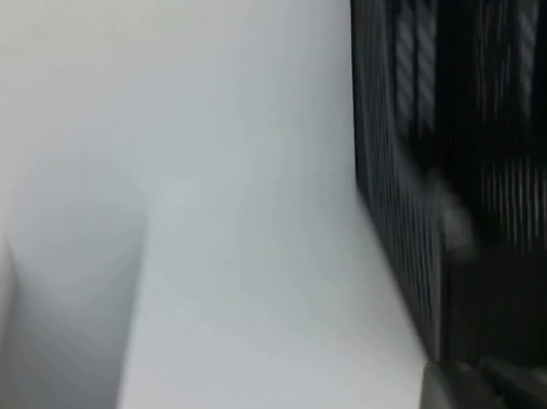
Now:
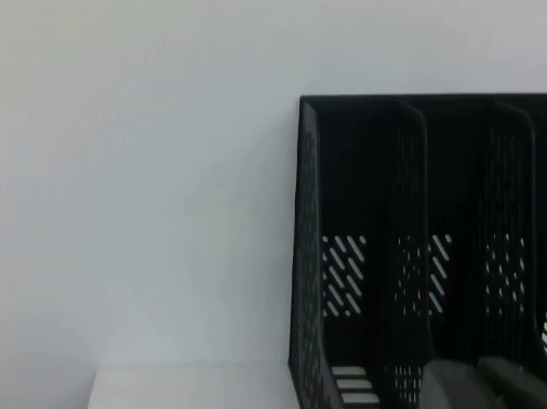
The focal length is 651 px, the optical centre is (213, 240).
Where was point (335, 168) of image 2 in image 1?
out of view
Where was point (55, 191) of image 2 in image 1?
[75, 14]
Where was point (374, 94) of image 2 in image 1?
out of view
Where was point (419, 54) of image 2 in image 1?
out of view
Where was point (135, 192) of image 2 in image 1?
[164, 4]
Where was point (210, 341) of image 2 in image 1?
[266, 172]
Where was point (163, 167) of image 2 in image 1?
out of view
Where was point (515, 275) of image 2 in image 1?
out of view
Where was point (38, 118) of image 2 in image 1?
out of view
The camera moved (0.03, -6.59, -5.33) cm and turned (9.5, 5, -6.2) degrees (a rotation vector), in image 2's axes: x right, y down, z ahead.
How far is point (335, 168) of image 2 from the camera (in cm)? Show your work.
Match in image 1: out of view, so can't triangulate
Estimated depth ≈ 61.6 cm
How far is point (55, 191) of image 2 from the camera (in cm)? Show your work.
Match in image 1: (75, 14)
Lens distortion: small
Corrected for the turn = (75, 14) rotated by (-9.5, -5, 6.2) degrees = (41, 110)
Disparity in y = 110 - 191 = -81 px
Pixels from centre = 110 - 240 = -130 px
Depth = (focal length · move down - pixels from centre · move ahead) / disparity = (651 · (-6.59) - (-130) · (-5.33)) / (-81) = (-4290.09 - 692.9) / (-81) = -4982.99 / (-81) = 61.5 cm
